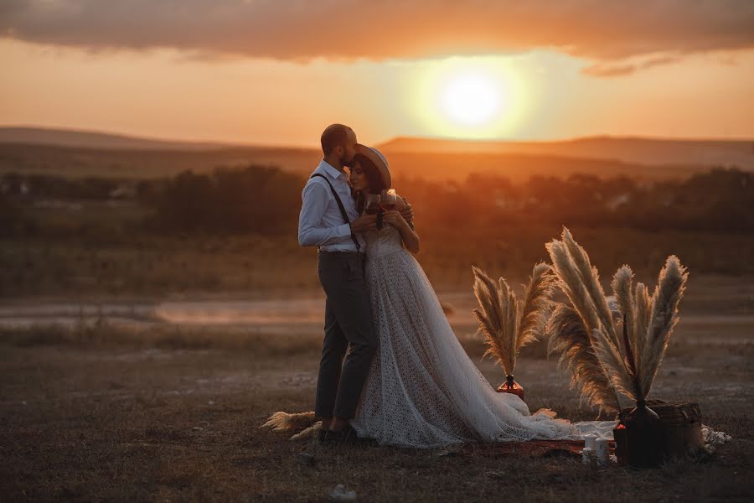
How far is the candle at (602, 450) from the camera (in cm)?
615.6
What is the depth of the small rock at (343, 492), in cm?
547.3
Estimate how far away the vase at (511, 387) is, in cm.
774.6
